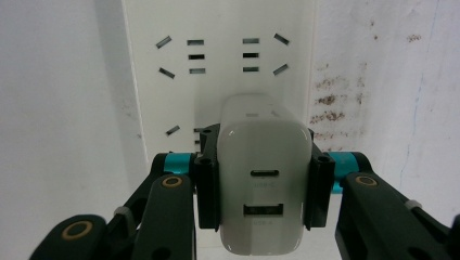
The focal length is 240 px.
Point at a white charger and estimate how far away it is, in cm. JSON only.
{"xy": [264, 141], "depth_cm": 7.6}
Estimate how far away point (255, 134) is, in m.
0.07
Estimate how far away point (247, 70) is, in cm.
11.2
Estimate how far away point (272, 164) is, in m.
0.08
